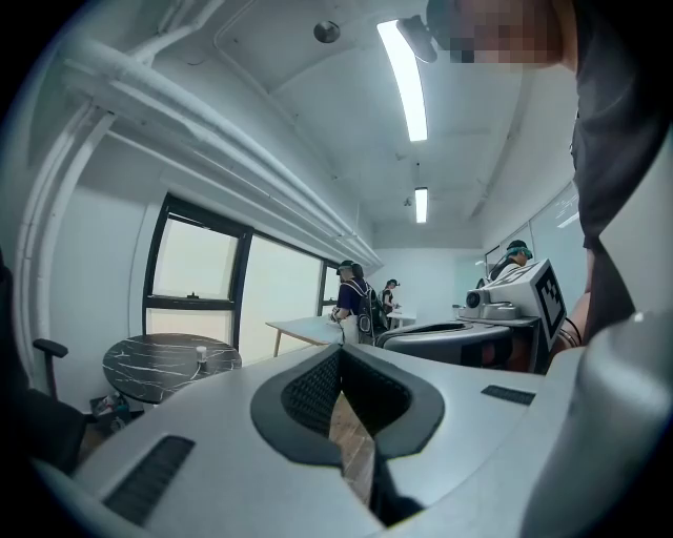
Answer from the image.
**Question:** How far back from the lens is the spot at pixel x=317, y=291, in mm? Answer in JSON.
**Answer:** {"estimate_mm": 3017}

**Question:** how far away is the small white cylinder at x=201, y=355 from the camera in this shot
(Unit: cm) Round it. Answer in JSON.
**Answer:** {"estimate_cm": 62}

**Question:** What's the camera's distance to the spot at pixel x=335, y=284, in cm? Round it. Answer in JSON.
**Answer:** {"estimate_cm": 364}

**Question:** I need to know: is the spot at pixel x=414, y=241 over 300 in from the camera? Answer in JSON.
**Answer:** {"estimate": false}

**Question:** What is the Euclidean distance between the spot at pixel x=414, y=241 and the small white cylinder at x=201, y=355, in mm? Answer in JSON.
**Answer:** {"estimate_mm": 4613}

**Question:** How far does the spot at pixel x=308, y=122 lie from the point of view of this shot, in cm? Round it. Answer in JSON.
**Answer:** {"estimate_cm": 165}

